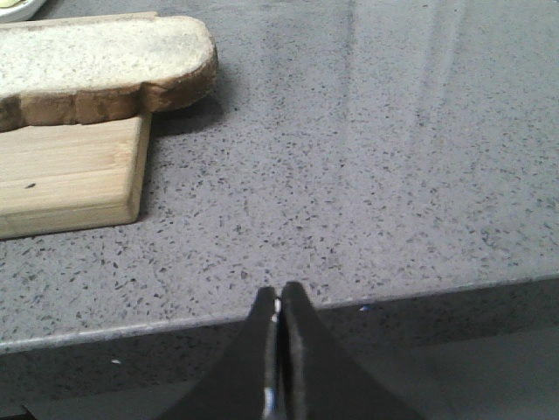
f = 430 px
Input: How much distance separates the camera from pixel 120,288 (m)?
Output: 0.165 meters
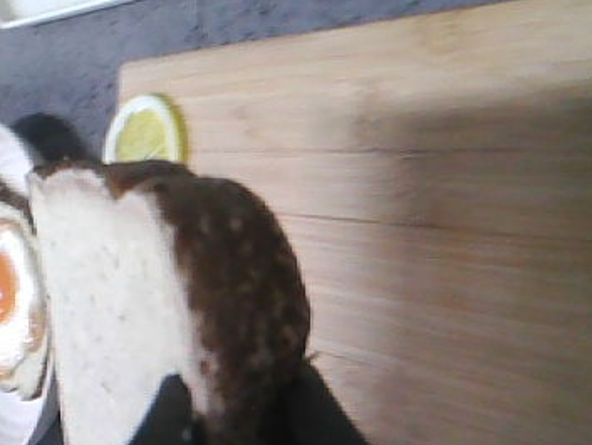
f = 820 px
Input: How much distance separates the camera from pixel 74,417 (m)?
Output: 0.164 meters
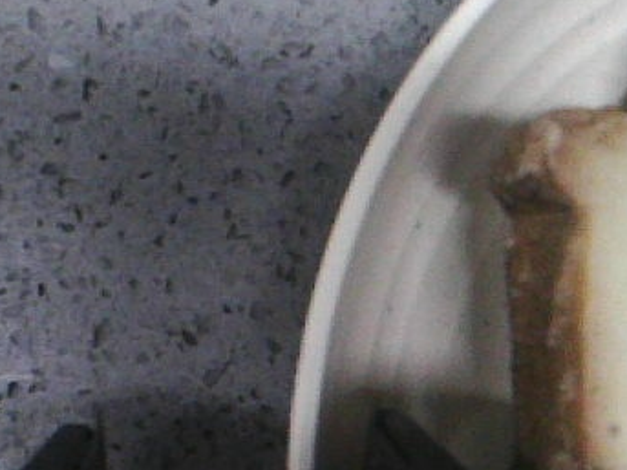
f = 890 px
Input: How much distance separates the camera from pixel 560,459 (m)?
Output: 0.103 meters
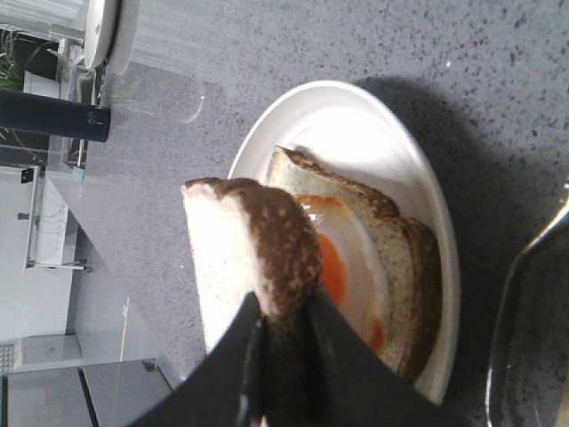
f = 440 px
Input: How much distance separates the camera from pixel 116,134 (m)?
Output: 0.790 meters
